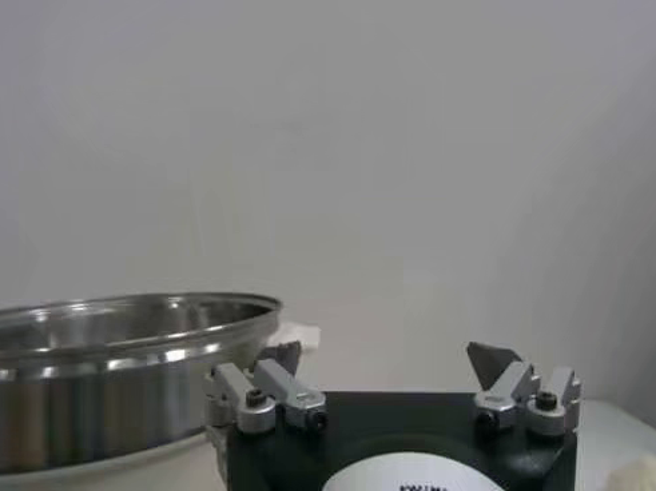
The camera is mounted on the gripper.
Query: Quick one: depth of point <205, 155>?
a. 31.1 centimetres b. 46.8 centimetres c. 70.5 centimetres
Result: c
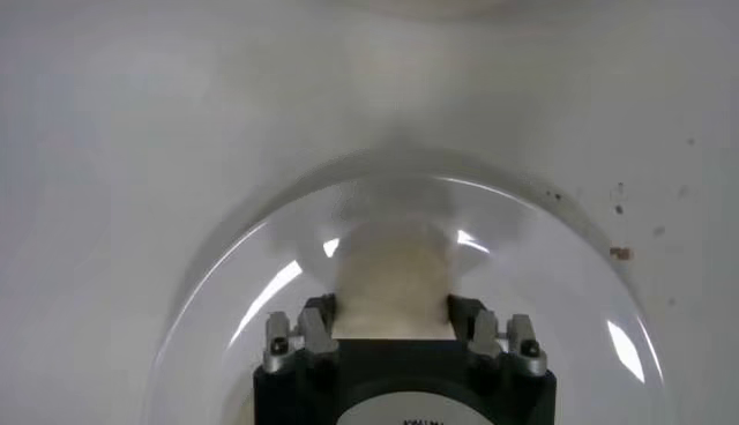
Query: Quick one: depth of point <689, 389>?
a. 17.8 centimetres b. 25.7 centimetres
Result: b
